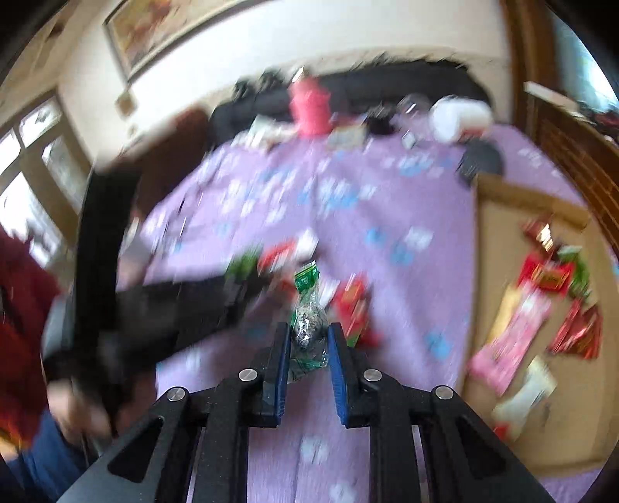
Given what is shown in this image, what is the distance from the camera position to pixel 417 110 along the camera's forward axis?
1.205ft

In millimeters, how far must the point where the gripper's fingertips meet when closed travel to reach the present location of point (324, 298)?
80

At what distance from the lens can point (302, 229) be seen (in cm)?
28.3

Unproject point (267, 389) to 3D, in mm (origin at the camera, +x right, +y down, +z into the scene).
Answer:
(-13, 41, 72)

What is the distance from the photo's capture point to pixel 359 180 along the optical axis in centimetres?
32.1

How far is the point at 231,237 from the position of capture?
320 millimetres

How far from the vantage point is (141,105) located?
144.4cm

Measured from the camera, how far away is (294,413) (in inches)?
6.15

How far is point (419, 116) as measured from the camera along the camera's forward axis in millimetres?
369

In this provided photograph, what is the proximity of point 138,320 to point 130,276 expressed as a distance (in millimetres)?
312

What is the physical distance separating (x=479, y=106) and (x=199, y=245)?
57.1 cm

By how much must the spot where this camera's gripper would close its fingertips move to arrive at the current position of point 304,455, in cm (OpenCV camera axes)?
(-0.2, 9.8, 0.3)

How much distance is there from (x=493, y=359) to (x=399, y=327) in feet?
0.27

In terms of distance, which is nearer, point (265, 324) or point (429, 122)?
point (265, 324)

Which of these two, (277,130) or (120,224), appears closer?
(120,224)

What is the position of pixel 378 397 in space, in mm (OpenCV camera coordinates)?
(23, 42, 66)

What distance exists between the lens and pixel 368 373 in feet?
0.26

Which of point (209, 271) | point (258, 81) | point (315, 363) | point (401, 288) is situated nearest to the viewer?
point (315, 363)

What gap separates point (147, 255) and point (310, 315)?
35.2 centimetres

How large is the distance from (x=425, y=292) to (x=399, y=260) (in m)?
0.04

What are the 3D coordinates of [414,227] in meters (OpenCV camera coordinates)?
(0.119, -0.044, 0.241)

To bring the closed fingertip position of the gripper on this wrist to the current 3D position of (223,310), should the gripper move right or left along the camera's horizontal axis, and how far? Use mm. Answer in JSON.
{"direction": "left", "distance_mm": 46}

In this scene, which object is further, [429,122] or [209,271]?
[429,122]

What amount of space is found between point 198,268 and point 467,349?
31.0 cm

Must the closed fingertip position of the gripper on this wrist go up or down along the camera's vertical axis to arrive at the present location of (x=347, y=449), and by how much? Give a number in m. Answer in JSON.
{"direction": "down", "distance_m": 0.091}

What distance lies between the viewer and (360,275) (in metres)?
0.22

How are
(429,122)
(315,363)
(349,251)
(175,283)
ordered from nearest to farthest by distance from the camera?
(315,363)
(175,283)
(349,251)
(429,122)
